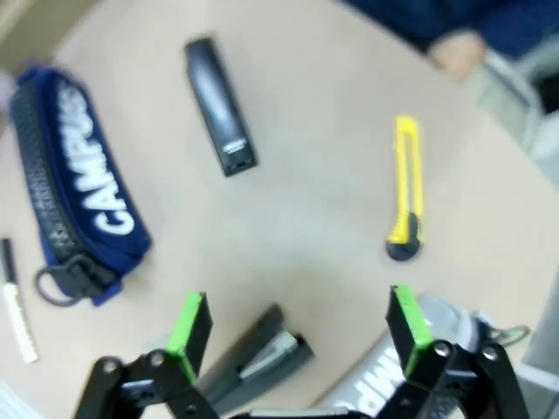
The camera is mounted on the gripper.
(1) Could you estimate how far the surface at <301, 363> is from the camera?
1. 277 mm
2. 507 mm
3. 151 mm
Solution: 1. 277 mm
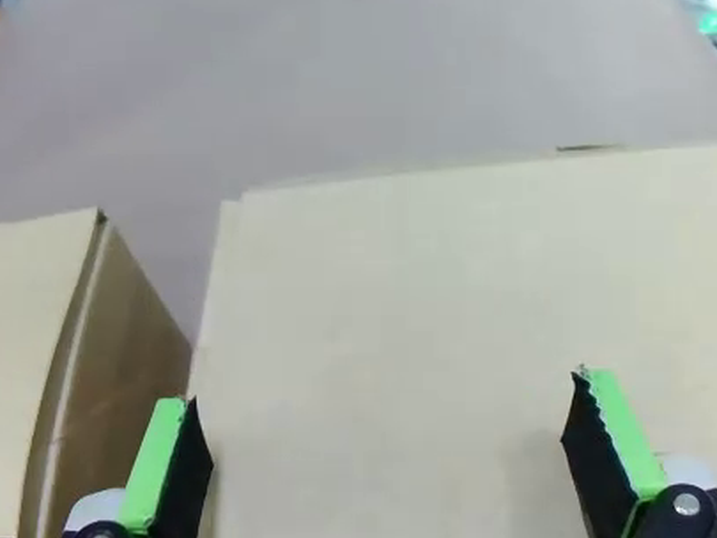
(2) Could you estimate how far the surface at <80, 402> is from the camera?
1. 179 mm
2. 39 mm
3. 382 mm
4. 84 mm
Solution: 1. 179 mm
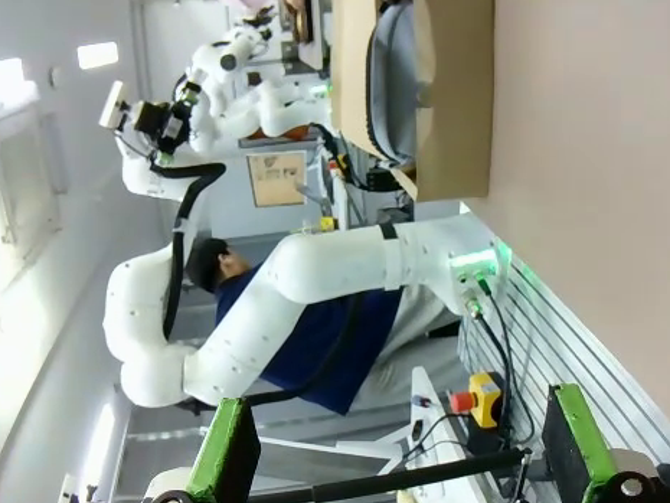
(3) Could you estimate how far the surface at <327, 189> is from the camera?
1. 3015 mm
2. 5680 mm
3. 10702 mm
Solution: 1. 3015 mm
